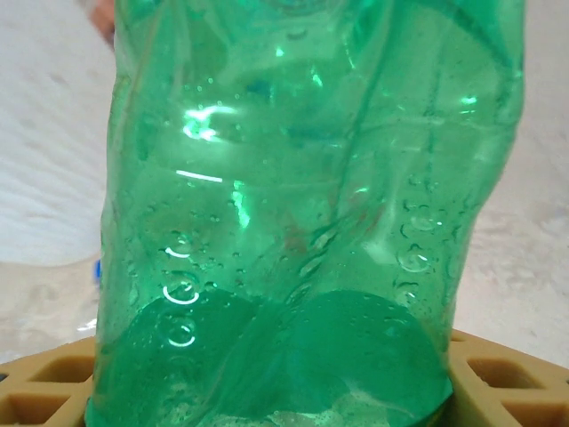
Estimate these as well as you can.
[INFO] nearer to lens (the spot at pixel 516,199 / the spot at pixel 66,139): spot at pixel 66,139
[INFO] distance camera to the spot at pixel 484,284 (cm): 28
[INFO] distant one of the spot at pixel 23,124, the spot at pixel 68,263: spot at pixel 68,263
